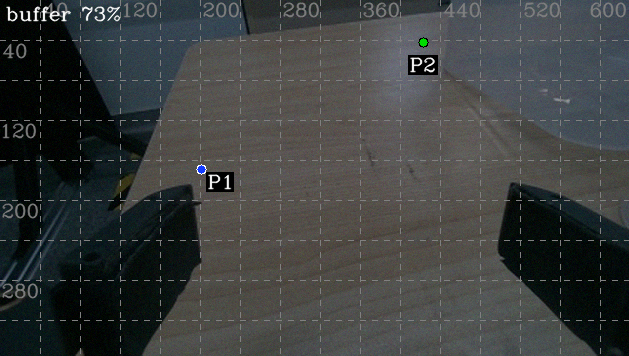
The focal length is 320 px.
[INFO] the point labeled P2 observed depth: 15.8 in
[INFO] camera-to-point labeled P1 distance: 9.7 in
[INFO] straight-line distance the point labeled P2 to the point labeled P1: 12.5 in
